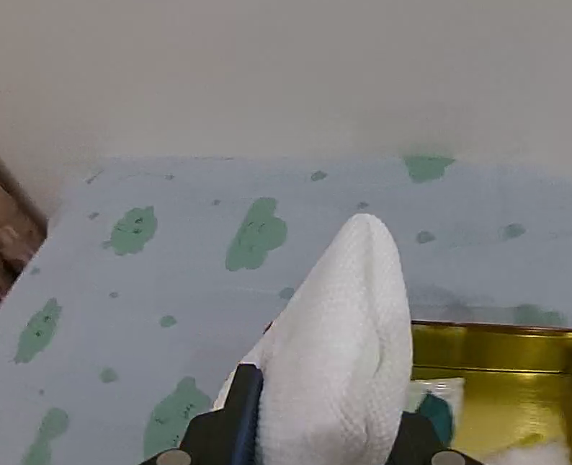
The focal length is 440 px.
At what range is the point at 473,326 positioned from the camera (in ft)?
0.591

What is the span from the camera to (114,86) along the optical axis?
37.4cm

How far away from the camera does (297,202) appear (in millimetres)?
325

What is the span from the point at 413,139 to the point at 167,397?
0.245 metres

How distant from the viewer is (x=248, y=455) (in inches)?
3.39

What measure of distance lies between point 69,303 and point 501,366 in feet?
1.005

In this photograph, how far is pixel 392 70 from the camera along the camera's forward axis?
0.929ft

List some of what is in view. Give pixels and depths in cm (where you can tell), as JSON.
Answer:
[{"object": "white fluffy ball", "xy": [534, 464]}, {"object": "folded white cloth", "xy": [339, 403], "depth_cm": 8.1}]

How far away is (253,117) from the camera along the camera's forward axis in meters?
0.353

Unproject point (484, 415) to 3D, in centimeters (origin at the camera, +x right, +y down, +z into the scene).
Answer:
(9.5, 8.7, 18.4)

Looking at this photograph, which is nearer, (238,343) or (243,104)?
(238,343)

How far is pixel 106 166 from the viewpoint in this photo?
1.497 ft

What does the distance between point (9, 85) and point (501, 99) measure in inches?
19.26

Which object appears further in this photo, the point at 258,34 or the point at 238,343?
the point at 258,34

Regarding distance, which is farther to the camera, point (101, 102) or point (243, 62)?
point (101, 102)

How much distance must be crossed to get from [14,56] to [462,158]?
0.442m

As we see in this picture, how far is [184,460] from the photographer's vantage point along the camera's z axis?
0.074m

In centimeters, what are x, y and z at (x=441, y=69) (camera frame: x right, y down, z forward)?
(10.2, -11.0, 27.0)
